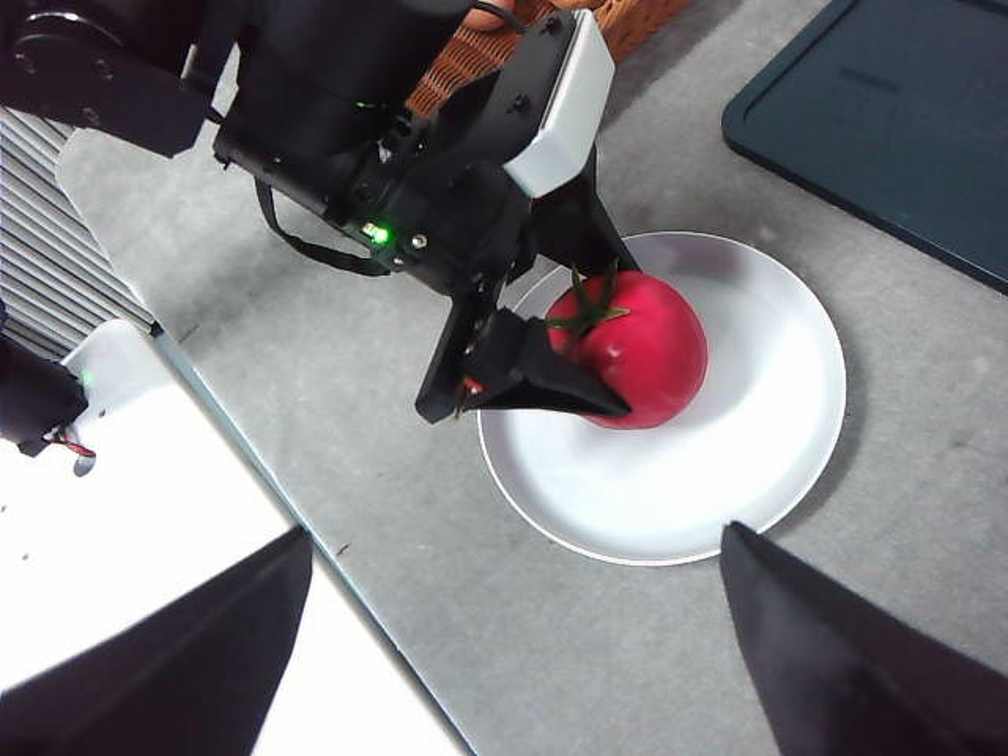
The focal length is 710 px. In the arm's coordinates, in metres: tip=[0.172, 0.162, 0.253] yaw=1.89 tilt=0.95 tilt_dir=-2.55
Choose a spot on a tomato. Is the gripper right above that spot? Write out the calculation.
Tomato: at (624, 326)
Where the gripper would land: (701, 699)
Error right in the picture ~ -0.004 m
Error up in the picture ~ 0.143 m
Picture right, in the arm's axes = (cos(yaw), sin(yaw)) = (cos(1.89), sin(1.89)) = (-0.314, 0.949)
Picture up, in the arm's axes = (-sin(yaw), cos(yaw)) = (-0.949, -0.314)
Move = error right * picture right + error up * picture up = -0.004 * (-0.314, 0.949) + 0.143 * (-0.949, -0.314) = (-0.134, -0.049) m
Goal = tip + move = (0.172, 0.162) + (-0.134, -0.049) = (0.038, 0.113) m
Length of the move = sqrt((-0.134)**2 + (-0.049)**2) = 0.143 m
Lined up (within 0.02 m)? 0.143 >= 0.02, so no
